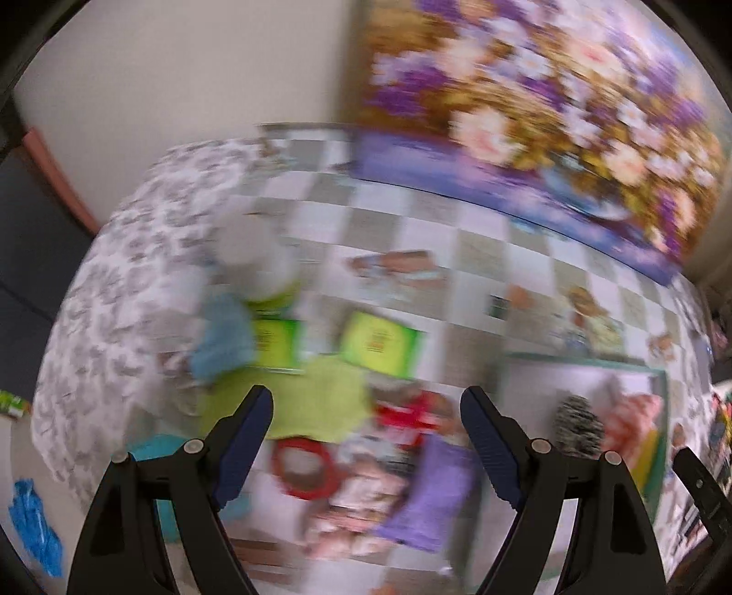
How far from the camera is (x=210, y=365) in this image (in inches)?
8.48

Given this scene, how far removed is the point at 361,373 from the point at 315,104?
0.42 m

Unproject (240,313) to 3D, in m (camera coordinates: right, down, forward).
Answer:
(-0.102, -0.001, 0.215)

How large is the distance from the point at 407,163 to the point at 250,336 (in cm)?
27.5

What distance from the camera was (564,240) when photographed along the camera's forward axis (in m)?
0.32

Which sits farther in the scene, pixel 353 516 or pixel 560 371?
pixel 560 371

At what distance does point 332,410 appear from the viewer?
23.4 centimetres

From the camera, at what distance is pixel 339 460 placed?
0.729ft

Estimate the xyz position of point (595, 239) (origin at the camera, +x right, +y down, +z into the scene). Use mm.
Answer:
(340, -111, 300)

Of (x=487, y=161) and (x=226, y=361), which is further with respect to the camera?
(x=487, y=161)

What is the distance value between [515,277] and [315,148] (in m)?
0.33

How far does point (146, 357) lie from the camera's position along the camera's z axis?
0.26 meters

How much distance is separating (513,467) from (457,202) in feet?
1.12

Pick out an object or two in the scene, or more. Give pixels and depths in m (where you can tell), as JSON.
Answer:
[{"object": "purple cloth", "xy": [430, 499], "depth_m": 0.188}, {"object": "blue cloth", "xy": [224, 339], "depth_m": 0.211}, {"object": "red ring", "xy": [304, 467]}, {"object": "lime green cloth", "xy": [316, 398], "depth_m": 0.239}]

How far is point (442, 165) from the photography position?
308 mm

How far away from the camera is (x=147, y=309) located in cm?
28.1

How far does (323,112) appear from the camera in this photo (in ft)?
1.23

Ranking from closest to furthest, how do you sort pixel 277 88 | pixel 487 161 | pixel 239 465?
pixel 239 465
pixel 487 161
pixel 277 88
